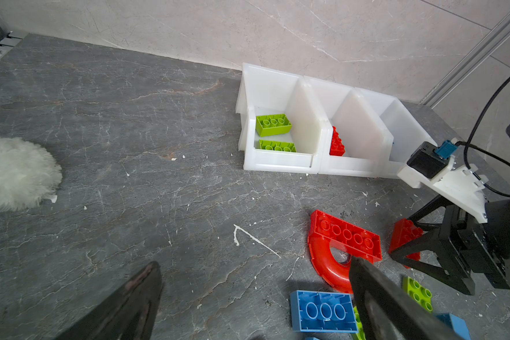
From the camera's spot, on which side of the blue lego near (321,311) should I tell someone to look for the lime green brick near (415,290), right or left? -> right
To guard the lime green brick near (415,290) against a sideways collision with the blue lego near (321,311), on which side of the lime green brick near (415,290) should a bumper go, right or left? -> left
